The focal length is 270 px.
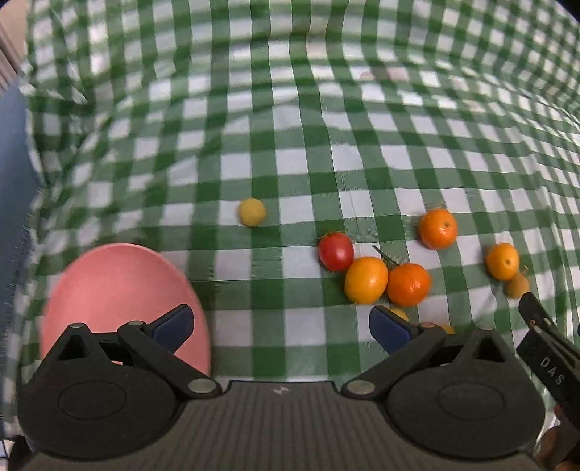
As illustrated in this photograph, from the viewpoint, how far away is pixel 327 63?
1.169ft

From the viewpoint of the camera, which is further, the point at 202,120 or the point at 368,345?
the point at 202,120

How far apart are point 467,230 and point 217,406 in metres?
0.30

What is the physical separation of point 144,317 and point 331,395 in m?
0.22

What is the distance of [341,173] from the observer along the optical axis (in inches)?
11.04

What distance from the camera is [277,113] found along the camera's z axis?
30.6 centimetres

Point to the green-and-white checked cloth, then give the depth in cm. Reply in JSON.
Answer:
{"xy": [290, 144], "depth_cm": 29.6}

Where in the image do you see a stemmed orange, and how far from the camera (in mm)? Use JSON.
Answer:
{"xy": [408, 284], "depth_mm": 202}

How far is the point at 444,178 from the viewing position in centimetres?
27.0

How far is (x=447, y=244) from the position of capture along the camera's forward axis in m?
0.23

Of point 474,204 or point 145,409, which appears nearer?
point 145,409

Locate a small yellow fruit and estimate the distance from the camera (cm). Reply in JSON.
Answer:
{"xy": [251, 212], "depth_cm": 25.5}

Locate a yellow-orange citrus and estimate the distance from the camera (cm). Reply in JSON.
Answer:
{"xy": [366, 280], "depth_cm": 20.8}

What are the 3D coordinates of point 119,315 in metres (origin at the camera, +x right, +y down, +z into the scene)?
(-0.161, 0.071, 0.224)

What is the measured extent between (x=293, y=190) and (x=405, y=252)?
0.13 meters

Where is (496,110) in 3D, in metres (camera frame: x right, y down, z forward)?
(0.366, -0.226, 0.310)

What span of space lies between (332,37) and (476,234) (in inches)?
14.79

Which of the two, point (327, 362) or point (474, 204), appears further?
point (474, 204)

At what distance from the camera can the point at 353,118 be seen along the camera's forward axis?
0.31 meters

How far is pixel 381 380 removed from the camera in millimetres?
61

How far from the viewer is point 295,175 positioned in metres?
0.28

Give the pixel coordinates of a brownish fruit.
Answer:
(517, 284)

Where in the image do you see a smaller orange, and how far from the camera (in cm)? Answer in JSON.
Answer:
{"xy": [502, 261], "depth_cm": 20.3}
